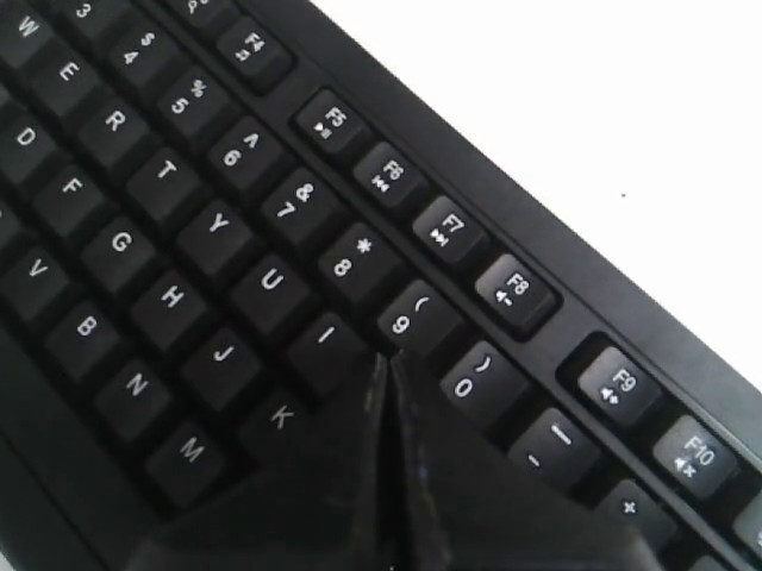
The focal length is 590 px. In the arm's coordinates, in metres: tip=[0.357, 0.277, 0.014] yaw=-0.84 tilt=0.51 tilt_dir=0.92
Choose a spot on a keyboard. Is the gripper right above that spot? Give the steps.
Keyboard: at (239, 214)
Where the gripper would land: (390, 420)
Gap right in the picture: about -0.036 m
Gap up in the picture: about 0.047 m
Picture right, in the arm's axes = (cos(yaw), sin(yaw)) = (cos(-0.84), sin(-0.84)) = (0.667, -0.745)
Picture up, in the arm's axes = (-sin(yaw), cos(yaw)) = (0.745, 0.667)
Move = gap right * picture right + gap up * picture up = -0.036 * (0.667, -0.745) + 0.047 * (0.745, 0.667) = (0.011, 0.058) m
New position = tip + move = (0.357, 0.277) + (0.011, 0.058) = (0.368, 0.335) m
Length of the move = sqrt(0.011^2 + 0.058^2) = 0.059 m
Lined up (within 0.02 m)? 0.059 >= 0.02, so no
